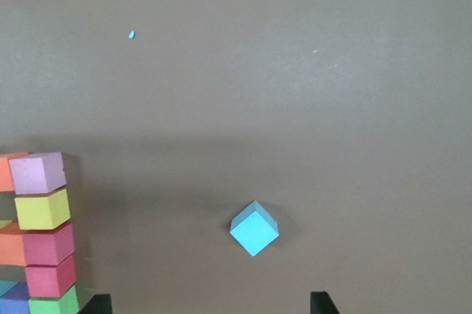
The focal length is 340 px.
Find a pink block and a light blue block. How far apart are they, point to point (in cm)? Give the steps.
Pink block: pixel (45, 247), depth ≈ 59.8 cm
Light blue block: pixel (254, 229), depth ≈ 55.8 cm
Offset across the image ≈ 37.3 cm
Depth offset = 59.8 − 55.8 = 4.0 cm
Distance = √(offset across the image² + depth offset²) = √(37.3² + 4.0²) = 37.5 cm
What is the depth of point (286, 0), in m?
0.54
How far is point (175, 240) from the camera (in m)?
0.64
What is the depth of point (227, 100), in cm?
57.6
